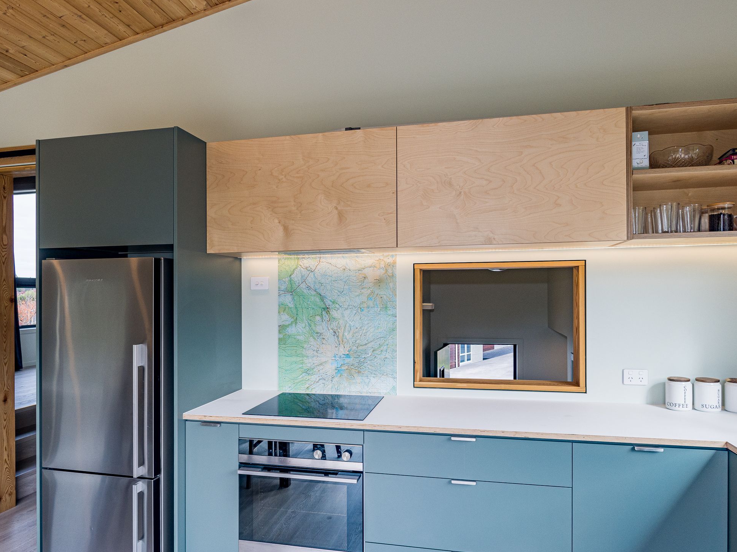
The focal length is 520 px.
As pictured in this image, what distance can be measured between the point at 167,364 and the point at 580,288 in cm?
200

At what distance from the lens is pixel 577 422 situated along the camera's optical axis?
216 centimetres

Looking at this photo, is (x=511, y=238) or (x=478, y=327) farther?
(x=478, y=327)

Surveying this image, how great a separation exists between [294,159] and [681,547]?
222 cm

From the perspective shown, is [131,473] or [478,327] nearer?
[131,473]

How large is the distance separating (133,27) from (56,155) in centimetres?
109

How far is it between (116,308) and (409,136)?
5.00 feet

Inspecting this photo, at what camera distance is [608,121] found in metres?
2.24

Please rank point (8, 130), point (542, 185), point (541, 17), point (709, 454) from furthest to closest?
point (8, 130) → point (541, 17) → point (542, 185) → point (709, 454)

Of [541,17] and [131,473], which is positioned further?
[541,17]

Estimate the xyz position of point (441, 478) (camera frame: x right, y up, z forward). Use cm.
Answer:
(29, -83, 210)

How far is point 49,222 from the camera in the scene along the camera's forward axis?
7.99 ft

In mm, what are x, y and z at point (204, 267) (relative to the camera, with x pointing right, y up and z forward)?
(-815, 42, 2537)

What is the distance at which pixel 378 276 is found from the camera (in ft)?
9.11

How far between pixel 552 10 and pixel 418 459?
7.40 feet

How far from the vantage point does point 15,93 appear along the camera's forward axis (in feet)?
10.9

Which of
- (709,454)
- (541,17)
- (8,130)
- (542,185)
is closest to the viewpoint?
(709,454)

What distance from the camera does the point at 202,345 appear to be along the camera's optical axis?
8.18 feet

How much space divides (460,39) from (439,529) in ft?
7.76

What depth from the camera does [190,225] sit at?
2411mm

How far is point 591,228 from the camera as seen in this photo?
7.32 ft

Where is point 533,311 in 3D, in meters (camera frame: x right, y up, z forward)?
(0.84, -0.18, 2.69)

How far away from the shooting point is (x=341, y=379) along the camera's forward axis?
9.16 ft
